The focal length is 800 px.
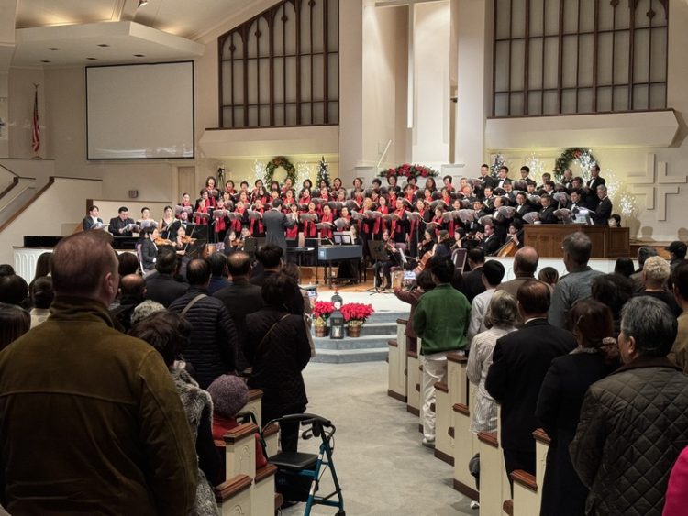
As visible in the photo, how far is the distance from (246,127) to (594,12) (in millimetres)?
8388

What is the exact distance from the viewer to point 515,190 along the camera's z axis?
1414cm

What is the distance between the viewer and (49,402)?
1.79 meters

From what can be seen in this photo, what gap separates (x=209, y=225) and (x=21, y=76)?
8695 mm

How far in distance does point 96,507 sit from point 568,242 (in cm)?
382

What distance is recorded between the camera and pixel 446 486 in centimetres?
517

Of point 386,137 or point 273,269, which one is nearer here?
point 273,269

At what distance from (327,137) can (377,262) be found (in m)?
6.72

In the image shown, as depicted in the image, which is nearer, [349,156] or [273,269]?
[273,269]

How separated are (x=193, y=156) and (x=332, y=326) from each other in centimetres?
1123

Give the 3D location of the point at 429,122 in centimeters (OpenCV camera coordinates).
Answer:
(206, -326, 1933)

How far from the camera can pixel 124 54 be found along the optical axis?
62.6ft

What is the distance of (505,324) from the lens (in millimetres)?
4113

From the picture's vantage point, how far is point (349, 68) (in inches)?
726

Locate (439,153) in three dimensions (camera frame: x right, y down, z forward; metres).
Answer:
(2.28, -2.49, 19.16)

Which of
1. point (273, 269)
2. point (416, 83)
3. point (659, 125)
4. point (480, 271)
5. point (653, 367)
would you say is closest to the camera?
point (653, 367)

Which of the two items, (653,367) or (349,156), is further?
(349,156)

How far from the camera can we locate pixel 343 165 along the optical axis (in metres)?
18.5

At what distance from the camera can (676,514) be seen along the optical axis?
151 centimetres

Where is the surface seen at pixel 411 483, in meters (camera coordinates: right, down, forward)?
(0.44, 1.46, 5.21)

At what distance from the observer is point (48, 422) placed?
1784 millimetres

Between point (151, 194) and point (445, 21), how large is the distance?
8.43 metres

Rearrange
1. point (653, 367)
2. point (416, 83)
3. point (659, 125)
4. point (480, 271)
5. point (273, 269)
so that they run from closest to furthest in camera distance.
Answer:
point (653, 367) → point (273, 269) → point (480, 271) → point (659, 125) → point (416, 83)
